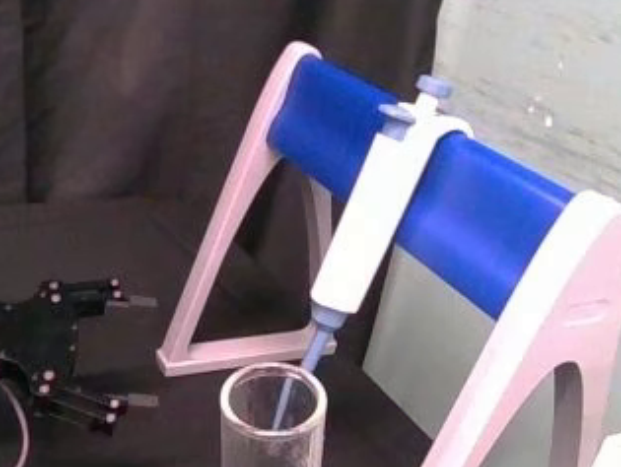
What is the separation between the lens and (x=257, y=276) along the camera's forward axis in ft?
2.655

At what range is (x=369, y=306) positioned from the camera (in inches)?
44.19

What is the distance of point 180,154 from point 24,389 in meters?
0.514

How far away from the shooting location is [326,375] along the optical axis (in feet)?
2.230

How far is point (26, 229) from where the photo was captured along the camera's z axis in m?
0.813

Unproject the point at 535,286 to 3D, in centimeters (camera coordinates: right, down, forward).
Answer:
(9.9, 2.4, 36.2)

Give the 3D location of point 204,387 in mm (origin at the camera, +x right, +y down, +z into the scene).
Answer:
(-88, 127, 628)

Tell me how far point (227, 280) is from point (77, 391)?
35.5 cm

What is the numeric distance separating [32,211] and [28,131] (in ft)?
0.298

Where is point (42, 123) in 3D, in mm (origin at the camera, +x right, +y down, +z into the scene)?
(-299, -124, 840)

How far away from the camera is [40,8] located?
0.782 meters

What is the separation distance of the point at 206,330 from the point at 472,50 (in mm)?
479

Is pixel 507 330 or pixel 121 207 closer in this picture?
pixel 507 330

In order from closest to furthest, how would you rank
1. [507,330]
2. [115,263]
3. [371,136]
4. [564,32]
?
[507,330], [371,136], [115,263], [564,32]

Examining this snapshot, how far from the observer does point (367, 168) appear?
432mm

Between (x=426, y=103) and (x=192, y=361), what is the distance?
1.047 feet

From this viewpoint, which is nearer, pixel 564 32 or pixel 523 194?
pixel 523 194

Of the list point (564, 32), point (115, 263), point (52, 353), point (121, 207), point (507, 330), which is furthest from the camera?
point (121, 207)

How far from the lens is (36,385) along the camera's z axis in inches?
17.04

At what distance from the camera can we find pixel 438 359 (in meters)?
1.060

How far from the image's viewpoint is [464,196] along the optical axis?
41.9 cm

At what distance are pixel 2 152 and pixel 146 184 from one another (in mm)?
178

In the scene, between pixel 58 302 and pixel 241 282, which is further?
pixel 241 282
